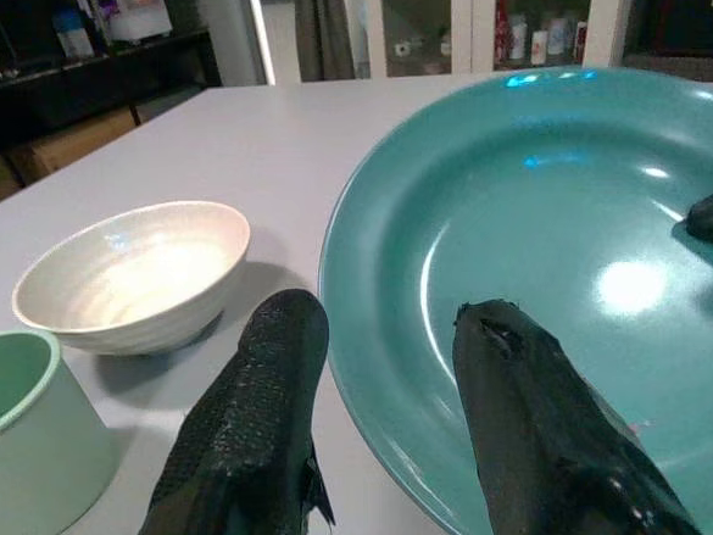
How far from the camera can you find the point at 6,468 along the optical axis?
0.20 meters

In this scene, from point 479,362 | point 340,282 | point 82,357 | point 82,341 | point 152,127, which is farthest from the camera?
point 152,127

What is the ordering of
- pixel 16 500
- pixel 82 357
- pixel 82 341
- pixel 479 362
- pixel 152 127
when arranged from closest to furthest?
1. pixel 479 362
2. pixel 16 500
3. pixel 82 341
4. pixel 82 357
5. pixel 152 127

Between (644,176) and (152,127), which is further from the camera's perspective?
(152,127)

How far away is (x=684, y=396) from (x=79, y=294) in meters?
0.36

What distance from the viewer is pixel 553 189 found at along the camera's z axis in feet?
0.67

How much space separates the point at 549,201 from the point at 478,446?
141 mm

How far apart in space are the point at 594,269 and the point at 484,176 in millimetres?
56

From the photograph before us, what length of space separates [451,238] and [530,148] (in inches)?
1.94

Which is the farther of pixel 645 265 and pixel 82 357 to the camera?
pixel 82 357

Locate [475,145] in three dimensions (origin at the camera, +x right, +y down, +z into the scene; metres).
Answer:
(0.049, -0.050, 0.205)

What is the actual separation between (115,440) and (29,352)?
68 millimetres

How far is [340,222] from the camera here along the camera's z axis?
0.625ft

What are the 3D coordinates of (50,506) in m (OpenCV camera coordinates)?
(-0.141, 0.110, 0.224)

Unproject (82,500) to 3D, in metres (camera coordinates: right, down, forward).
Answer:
(-0.133, 0.113, 0.237)

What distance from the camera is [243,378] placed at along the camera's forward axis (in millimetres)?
68

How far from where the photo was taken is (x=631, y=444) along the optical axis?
0.203ft

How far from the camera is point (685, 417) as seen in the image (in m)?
0.15

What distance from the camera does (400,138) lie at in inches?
8.32

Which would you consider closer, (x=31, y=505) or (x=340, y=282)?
(x=340, y=282)

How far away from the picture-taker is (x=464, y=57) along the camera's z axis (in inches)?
47.67

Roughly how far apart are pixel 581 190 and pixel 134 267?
1.036 ft

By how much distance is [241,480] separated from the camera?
0.183 feet
